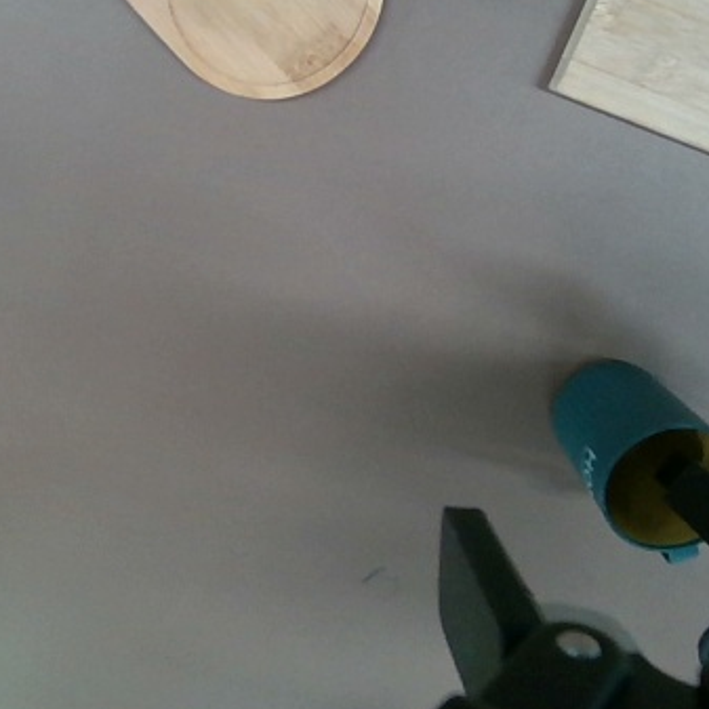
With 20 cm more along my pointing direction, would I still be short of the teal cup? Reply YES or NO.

YES

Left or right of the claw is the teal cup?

right

